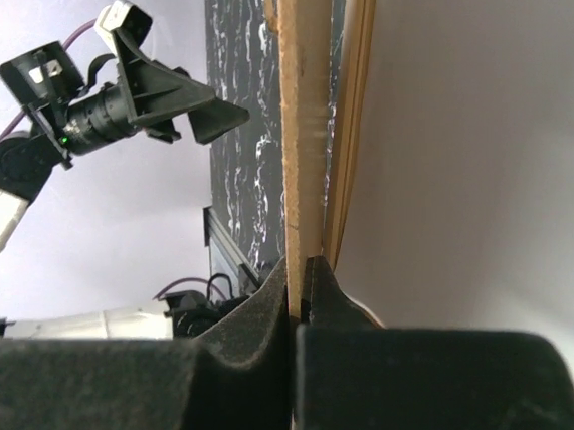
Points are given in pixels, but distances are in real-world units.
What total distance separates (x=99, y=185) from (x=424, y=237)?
2.193ft

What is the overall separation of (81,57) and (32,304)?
0.473 metres

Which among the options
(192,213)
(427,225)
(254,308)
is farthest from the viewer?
(192,213)

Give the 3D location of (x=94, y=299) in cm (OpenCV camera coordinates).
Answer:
(-38.7, 17.2, 91.9)

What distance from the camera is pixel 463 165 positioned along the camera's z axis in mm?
278

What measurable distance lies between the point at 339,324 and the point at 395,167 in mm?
277

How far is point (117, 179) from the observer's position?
0.827m

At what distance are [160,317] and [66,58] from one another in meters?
0.341

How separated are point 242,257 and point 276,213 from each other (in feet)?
0.661

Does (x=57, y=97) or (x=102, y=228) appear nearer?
(x=57, y=97)

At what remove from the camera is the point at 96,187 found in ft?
2.690

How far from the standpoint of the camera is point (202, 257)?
98.7cm

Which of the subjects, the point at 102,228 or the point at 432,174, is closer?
the point at 432,174

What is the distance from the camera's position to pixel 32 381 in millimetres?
33

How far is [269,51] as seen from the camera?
526 millimetres

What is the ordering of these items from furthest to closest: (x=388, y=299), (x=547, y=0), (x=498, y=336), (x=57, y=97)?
(x=57, y=97), (x=388, y=299), (x=547, y=0), (x=498, y=336)

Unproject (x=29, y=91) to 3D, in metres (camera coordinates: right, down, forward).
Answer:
(-0.270, -0.130, 0.481)

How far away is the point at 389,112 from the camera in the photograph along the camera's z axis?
0.339 m

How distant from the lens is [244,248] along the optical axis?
0.746m

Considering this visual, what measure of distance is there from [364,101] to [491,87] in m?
0.131

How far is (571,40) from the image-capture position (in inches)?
7.91

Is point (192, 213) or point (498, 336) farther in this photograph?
point (192, 213)

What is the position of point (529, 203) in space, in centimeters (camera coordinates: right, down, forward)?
(13.9, -0.7, 23.8)
